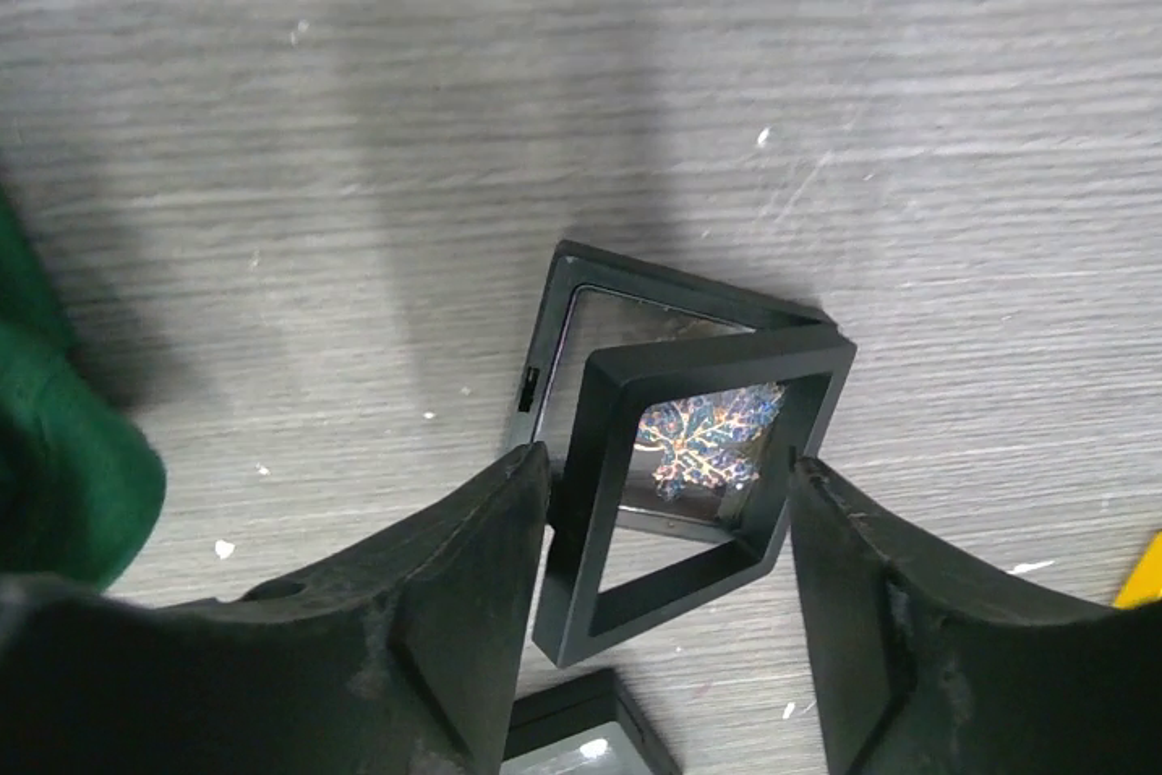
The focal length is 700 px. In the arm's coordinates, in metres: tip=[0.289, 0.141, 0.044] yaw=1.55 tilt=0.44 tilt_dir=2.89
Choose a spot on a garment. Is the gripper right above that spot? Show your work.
Garment: pixel (75, 469)
Where the gripper would land: (657, 429)
Offset right in the picture ≈ -0.117 m
Offset up in the picture ≈ 0.007 m (measured in the arm's xy plane; from this camera angle, the point appears below the landing spot)
Picture right, in the arm's axes = (cos(yaw), sin(yaw)) = (cos(1.55), sin(1.55)) = (0.021, 1.000)
Picture up, in the arm's axes = (-sin(yaw), cos(yaw)) = (-1.000, 0.021)
Move = offset right · picture right + offset up · picture up = -0.117 · (0.021, 1.000) + 0.007 · (-1.000, 0.021) = (-0.009, -0.117) m
Goal = tip + move = (0.289, 0.141) + (-0.009, -0.117) = (0.280, 0.024) m
Distance to move = √((-0.009)² + (-0.117)²) = 0.117 m
Lined up (within 0.02 m)? 0.117 ≥ 0.02, so no
